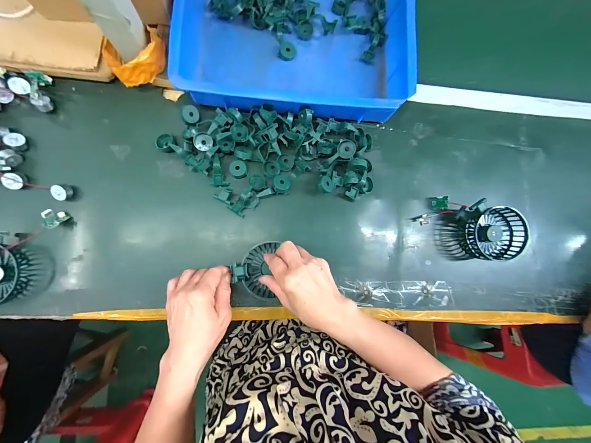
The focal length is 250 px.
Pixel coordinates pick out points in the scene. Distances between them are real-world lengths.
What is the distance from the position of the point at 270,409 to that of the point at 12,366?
0.66 meters

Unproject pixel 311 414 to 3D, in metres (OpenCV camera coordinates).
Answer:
(0.017, 0.203, 0.264)

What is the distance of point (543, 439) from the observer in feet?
3.92

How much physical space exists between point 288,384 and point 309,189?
28.8cm

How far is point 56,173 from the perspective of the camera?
1.297ft

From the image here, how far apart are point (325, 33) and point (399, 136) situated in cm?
23.3

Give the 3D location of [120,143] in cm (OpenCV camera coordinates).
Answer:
(-28.7, -12.8, 41.3)

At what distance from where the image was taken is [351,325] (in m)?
0.34

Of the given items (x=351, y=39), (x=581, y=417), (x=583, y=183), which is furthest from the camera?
(x=581, y=417)

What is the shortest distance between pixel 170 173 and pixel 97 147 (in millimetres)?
125

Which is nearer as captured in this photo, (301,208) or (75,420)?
(301,208)

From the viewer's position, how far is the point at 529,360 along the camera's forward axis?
28.26 inches

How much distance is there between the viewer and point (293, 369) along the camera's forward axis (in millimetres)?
337

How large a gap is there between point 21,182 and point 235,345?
0.43m

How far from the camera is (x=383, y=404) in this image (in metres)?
0.28

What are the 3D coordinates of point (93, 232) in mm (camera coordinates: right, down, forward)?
(-320, 17, 398)

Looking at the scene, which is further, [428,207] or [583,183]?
[583,183]

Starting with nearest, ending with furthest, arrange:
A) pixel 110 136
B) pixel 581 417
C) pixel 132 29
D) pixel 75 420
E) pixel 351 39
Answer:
pixel 132 29, pixel 110 136, pixel 351 39, pixel 75 420, pixel 581 417

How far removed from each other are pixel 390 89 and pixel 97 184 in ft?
1.70

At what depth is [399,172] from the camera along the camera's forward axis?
1.476 feet

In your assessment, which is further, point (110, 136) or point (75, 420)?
point (75, 420)

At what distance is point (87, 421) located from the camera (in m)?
0.83

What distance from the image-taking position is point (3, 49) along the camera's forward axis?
1.240 feet
